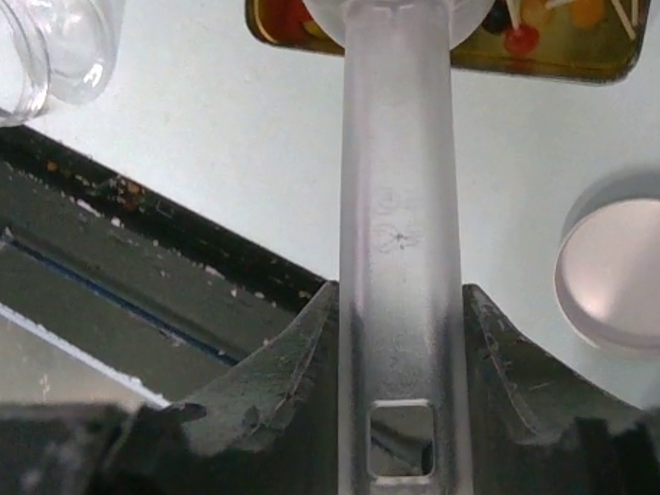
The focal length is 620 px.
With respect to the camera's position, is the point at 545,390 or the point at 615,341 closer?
the point at 545,390

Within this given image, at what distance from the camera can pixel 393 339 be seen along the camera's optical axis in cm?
11.6

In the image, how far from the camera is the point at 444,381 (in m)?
0.113

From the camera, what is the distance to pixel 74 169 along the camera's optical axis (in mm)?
459

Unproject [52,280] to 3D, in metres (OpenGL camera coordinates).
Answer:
(-0.199, -0.023, -0.479)

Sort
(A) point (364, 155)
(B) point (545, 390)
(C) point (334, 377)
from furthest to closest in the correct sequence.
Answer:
(A) point (364, 155), (C) point (334, 377), (B) point (545, 390)

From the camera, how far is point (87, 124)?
419mm

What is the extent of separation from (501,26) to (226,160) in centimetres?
18.4

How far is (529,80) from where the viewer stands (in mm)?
289

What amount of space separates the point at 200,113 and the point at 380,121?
26.9 cm

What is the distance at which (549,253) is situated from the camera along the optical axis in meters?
0.315

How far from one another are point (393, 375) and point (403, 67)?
6.5 centimetres

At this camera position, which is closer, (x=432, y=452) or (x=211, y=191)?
(x=432, y=452)

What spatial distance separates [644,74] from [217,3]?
0.227m

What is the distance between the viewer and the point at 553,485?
4.8cm

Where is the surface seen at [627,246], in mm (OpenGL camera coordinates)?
(147, 0, -293)

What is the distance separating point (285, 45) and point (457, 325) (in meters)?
0.214

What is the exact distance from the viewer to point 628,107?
0.896 ft

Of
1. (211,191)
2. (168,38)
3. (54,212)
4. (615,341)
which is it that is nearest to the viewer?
(615,341)

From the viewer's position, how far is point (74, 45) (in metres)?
0.400

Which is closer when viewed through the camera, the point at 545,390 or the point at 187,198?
the point at 545,390

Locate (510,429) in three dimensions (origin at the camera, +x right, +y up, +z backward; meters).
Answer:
(0.019, -0.019, -0.064)

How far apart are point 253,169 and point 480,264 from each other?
144mm
